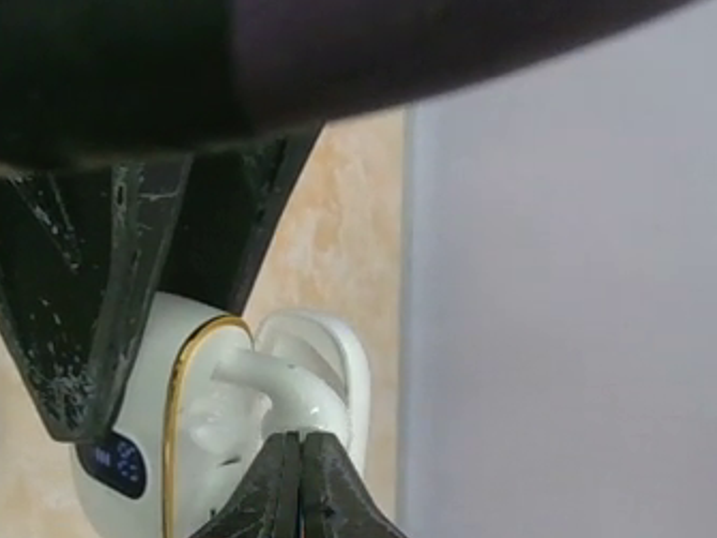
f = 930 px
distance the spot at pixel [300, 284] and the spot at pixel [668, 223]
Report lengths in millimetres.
~244 mm
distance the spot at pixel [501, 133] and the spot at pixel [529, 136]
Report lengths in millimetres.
~24 mm
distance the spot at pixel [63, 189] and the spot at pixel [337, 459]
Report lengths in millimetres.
~57 mm
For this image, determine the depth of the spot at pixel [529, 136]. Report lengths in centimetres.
~67.0 cm
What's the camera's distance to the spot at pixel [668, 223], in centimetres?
~60.8 cm
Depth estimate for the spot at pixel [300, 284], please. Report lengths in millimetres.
~625 mm
